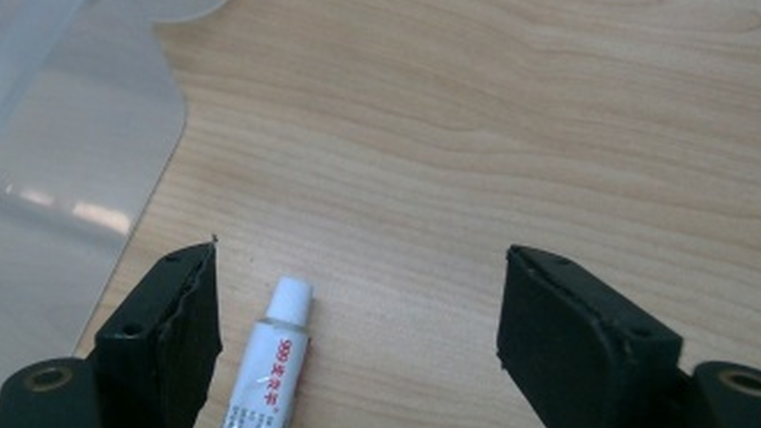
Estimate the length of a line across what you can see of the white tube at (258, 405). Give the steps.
Actual span ≈ 2.0 cm
Opposite edges: (234, 397), (288, 416)
Span in the image = sqrt((288 - 234)^2 + (416 - 397)^2) = 57 px
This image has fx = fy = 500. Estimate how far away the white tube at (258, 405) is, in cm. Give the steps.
Depth = focal length * actual span / span in the image = 500 * 2.0 / 57 = 17.5 cm
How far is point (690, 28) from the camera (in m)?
0.22
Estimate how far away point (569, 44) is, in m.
0.22
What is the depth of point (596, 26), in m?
0.23
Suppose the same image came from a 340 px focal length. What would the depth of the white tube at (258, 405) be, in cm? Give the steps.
Depth = focal length * actual span / span in the image = 340 * 2.0 / 57 = 11.9 cm
